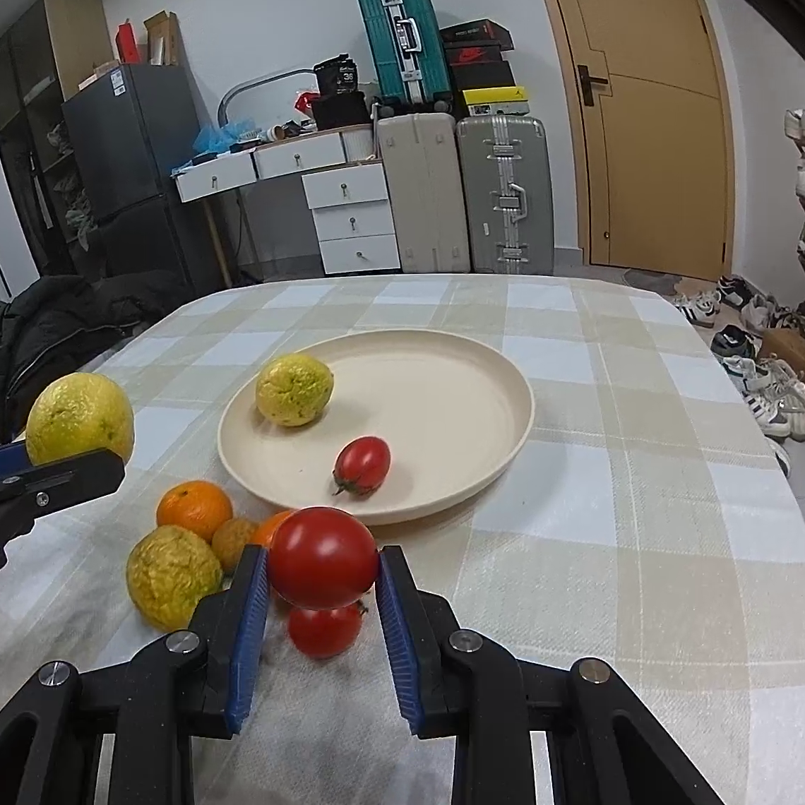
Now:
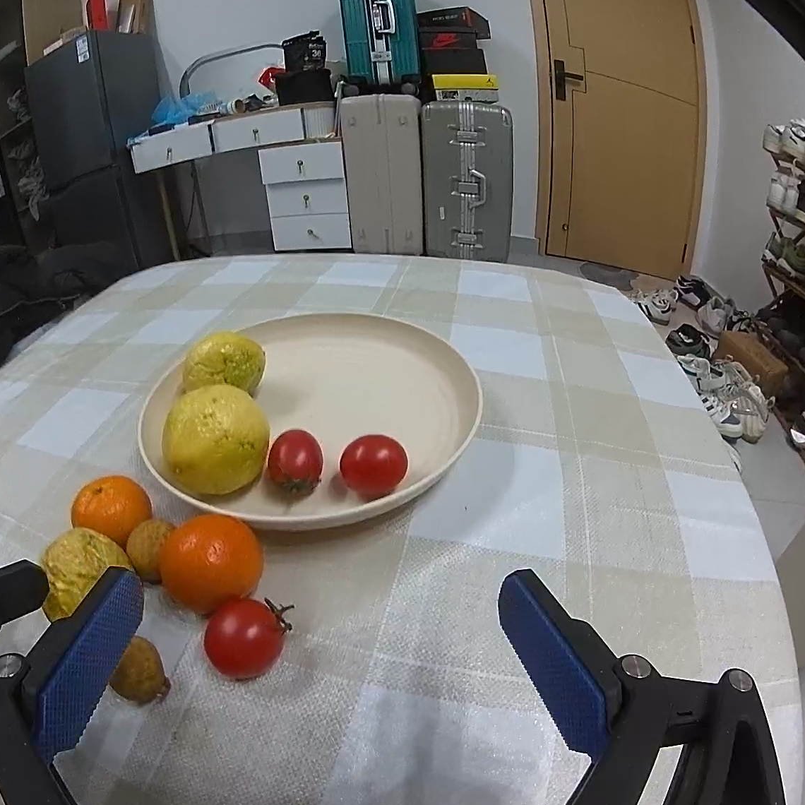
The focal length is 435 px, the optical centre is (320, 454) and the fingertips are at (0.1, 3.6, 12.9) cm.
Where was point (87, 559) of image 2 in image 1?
[180, 551]
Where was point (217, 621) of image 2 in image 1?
[304, 604]
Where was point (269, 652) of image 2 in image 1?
[349, 633]
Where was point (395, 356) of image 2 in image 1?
[452, 367]
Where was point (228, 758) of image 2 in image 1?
[307, 734]
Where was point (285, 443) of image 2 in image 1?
[355, 448]
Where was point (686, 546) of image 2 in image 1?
[728, 530]
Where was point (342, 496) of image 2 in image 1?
[409, 494]
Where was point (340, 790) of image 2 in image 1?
[411, 761]
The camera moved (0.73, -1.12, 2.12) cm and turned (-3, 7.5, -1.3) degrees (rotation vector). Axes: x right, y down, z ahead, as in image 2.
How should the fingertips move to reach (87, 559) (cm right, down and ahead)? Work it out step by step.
In image 1: (180, 551)
Lens distortion: too large to triangulate
Depth by eye ~ 14.2 cm
Right of the camera ~ -8.7 cm
Down from the camera ~ 3.9 cm
From the fingertips = (right, down, depth) - fingertips = (-8.7, 3.9, 14.2) - (0.1, 3.6, 12.9) = (-8.8, 0.3, 1.3) cm
Would closing now pinch that exact spot? no
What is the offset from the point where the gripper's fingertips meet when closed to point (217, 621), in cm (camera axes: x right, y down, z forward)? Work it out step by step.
In image 1: (304, 604)
Lens distortion: too large to triangulate
Depth by eye ~ 15.8 cm
Right of the camera ~ -4.1 cm
Down from the camera ~ 6.5 cm
From the fingertips = (right, down, depth) - fingertips = (-4.1, 6.5, 15.8) - (0.1, 3.6, 12.9) = (-4.2, 2.9, 2.9) cm
Would closing now pinch that exact spot? no
